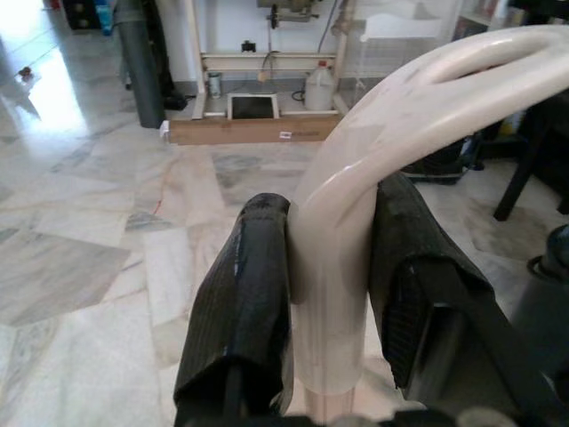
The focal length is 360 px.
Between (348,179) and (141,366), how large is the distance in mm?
886

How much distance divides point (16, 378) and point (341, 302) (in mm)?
978

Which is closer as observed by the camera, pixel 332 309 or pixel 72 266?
pixel 332 309

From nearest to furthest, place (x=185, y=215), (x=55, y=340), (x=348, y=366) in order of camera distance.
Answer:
(x=348, y=366), (x=55, y=340), (x=185, y=215)

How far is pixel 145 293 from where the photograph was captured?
3.129ft

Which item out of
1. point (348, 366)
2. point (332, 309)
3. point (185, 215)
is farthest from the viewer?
point (185, 215)

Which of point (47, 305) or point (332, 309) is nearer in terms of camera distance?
point (332, 309)

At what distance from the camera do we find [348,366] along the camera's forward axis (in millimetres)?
112

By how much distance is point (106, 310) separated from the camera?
0.910 m

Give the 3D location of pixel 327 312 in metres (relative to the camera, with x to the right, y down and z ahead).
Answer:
(0.010, 0.026, 0.087)

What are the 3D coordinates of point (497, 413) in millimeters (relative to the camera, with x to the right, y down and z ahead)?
(44, 42, 74)

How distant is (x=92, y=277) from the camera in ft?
3.246

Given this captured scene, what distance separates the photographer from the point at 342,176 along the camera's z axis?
0.065 meters

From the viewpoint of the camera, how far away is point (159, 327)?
2.876ft

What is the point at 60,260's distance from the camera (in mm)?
1036

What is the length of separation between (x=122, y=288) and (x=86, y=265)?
15.0cm

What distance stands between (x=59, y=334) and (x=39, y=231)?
422 millimetres

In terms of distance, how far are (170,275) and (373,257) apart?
1.005m

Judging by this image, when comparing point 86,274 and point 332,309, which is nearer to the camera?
point 332,309

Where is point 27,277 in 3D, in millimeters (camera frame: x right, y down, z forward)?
(-708, 195, 987)

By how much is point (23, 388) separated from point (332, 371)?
931mm

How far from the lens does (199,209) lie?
4.053ft

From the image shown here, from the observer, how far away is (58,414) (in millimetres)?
726
